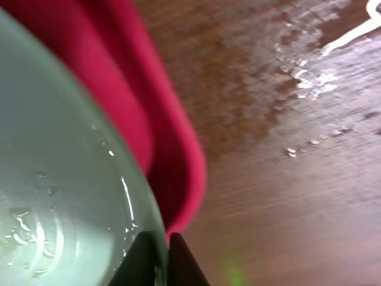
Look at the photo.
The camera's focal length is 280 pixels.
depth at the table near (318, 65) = 86 mm
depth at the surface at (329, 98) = 94 mm
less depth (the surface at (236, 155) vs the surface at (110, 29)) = the surface at (110, 29)
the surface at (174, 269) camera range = 68 mm
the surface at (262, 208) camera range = 125 mm
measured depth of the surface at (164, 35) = 76 mm
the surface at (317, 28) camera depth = 80 mm
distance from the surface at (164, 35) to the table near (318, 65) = 46 mm
